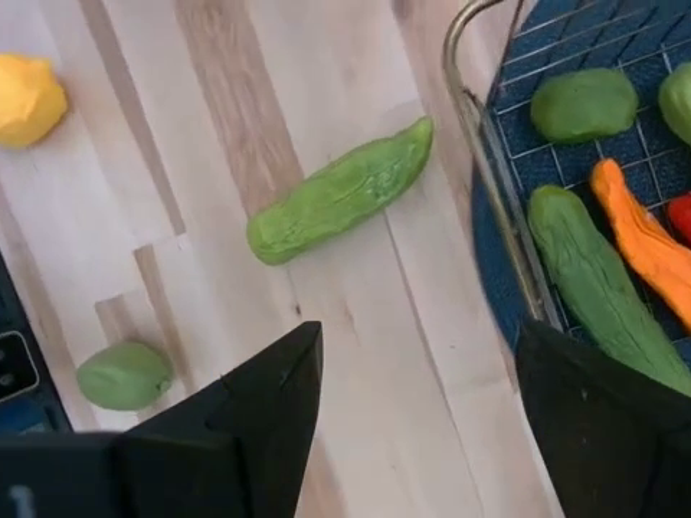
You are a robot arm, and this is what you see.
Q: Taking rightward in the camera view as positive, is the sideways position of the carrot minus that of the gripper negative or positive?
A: positive
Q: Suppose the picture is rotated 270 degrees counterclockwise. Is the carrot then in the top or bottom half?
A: bottom
